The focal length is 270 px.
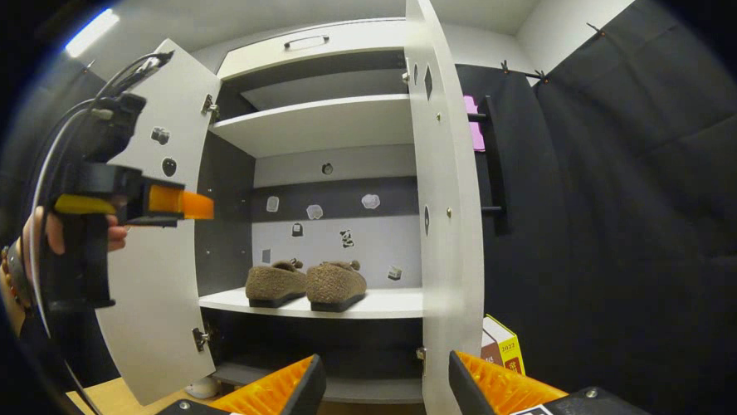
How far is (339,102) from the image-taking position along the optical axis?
1.734ft

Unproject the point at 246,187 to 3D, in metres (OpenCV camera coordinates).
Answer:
(-0.370, -0.074, 0.741)

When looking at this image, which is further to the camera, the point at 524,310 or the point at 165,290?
the point at 524,310

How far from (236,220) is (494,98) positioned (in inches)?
43.85

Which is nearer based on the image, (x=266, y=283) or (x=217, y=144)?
(x=266, y=283)

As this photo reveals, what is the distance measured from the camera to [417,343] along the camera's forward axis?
2.032ft

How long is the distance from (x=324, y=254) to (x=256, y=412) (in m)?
0.67

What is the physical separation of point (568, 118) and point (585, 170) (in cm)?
26.8

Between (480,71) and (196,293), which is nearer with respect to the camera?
(196,293)

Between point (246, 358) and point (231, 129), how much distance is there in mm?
651

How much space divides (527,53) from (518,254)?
1.96 meters

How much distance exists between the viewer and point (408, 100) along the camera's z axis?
20.54 inches

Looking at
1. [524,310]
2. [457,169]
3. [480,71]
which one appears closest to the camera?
[457,169]

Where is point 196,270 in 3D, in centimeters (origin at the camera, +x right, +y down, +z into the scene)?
(-39.2, 15.0, 48.9)

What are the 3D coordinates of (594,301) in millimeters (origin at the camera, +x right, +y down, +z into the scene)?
(780, 343, 602)

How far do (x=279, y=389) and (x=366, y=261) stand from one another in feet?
2.08

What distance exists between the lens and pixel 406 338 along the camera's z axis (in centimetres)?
62.9

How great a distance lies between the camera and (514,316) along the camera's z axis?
74.3cm

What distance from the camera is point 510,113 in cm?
93.5

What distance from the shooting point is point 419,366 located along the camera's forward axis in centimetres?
49.4

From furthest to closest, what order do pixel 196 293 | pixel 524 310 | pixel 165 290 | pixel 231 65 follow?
pixel 524 310 → pixel 231 65 → pixel 196 293 → pixel 165 290

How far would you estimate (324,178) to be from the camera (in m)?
0.78

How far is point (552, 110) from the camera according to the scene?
0.87 meters
